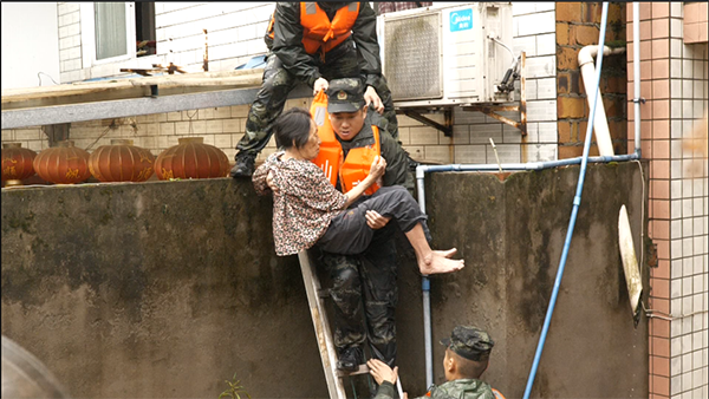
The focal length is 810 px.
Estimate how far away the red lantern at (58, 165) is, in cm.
541.4
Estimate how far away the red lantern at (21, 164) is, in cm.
567.6
